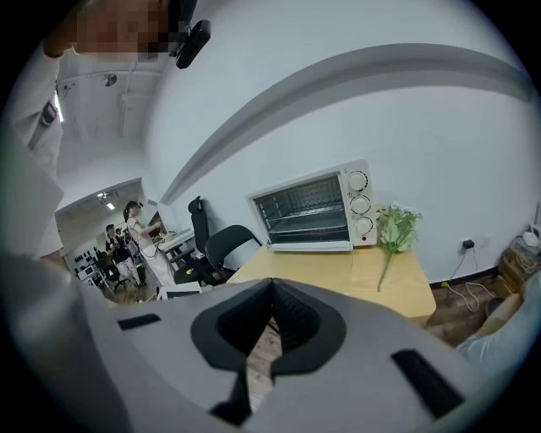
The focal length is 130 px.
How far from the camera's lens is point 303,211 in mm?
657

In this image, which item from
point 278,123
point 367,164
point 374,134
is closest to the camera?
point 367,164

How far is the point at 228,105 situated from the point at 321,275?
101.4 centimetres

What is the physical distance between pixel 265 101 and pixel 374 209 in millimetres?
791

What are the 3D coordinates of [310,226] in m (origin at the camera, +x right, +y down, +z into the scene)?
(0.145, 0.042, 0.470)

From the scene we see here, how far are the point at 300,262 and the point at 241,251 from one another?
3.601ft

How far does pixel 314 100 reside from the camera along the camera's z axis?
54.5 cm

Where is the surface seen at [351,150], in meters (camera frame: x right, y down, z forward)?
(0.417, -0.339, 0.571)

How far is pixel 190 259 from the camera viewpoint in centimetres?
110.3

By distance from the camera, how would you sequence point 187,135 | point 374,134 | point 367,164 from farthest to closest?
1. point 187,135
2. point 374,134
3. point 367,164

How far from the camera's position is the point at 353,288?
0.250 metres

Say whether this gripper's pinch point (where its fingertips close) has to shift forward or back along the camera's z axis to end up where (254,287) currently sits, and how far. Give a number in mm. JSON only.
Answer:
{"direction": "back", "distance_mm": 18}

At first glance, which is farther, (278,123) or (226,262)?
(226,262)

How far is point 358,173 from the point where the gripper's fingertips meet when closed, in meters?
0.324

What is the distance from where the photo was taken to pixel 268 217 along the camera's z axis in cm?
56.6

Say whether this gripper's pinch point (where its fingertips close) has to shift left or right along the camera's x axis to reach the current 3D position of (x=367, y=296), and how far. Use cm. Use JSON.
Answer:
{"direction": "right", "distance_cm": 21.6}

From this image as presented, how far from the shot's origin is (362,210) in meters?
0.298

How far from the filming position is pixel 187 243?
1867 mm

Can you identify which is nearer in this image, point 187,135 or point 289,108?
point 289,108

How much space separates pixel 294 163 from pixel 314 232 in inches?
18.96

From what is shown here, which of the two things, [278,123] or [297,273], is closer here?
[297,273]

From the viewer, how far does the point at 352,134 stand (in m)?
0.534

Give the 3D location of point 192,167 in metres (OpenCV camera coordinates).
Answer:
(-0.901, -0.542, 1.255)

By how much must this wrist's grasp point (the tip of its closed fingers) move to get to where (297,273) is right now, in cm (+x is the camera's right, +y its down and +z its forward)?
(8.9, 13.3, 27.3)

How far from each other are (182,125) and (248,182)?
3.116 ft

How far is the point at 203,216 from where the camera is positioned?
1.313 metres

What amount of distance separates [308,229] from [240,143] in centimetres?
82.0
